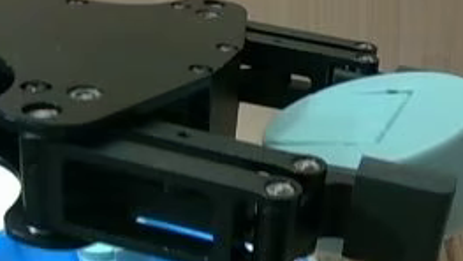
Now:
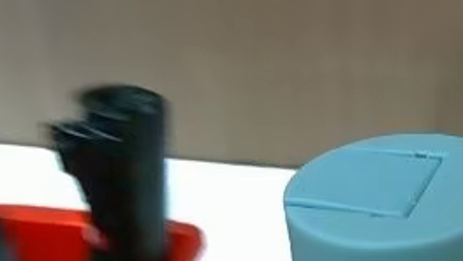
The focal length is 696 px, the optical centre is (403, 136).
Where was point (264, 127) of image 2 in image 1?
out of view
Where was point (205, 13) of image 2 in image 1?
out of view
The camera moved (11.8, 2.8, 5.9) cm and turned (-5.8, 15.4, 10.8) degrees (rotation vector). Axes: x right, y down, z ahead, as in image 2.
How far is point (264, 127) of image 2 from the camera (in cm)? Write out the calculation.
Match in image 1: out of view, so can't triangulate
Depth ≈ 56.9 cm
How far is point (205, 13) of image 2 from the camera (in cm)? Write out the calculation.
Match in image 1: out of view, so can't triangulate
Depth ≈ 51.9 cm
